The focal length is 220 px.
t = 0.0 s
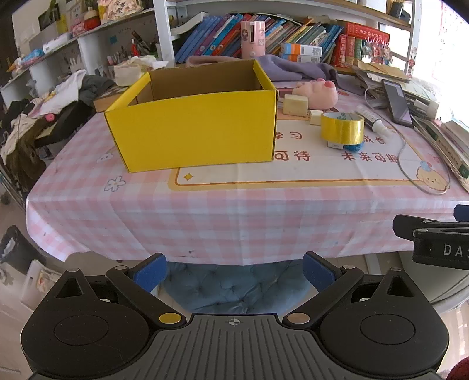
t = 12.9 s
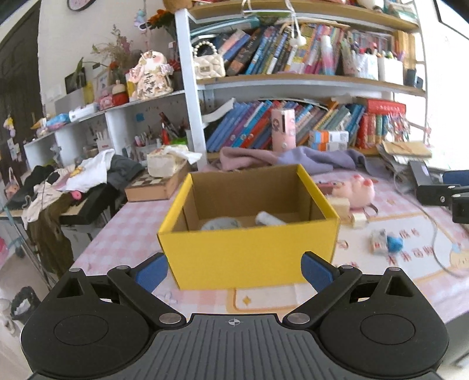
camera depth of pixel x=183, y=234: 26.4 centimeters.
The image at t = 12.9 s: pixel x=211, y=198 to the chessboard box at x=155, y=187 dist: 21.7 centimeters.
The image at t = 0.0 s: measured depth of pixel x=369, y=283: 8.0 centimeters.
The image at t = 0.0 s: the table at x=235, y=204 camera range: 29.0 centimeters.
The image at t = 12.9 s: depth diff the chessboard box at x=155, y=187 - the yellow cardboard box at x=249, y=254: 31.6 centimeters.
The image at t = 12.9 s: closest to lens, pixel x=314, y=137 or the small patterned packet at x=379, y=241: The small patterned packet at x=379, y=241.
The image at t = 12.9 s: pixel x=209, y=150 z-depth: 83.7 centimeters.
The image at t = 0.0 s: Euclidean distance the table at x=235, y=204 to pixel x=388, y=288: 23.4 centimeters.
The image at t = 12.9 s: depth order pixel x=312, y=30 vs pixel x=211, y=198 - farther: Pixel x=312, y=30.
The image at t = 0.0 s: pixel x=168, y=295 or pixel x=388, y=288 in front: Pixel x=388, y=288.
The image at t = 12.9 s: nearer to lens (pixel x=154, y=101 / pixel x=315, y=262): Pixel x=315, y=262.
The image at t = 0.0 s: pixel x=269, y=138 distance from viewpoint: 30.2 centimeters.
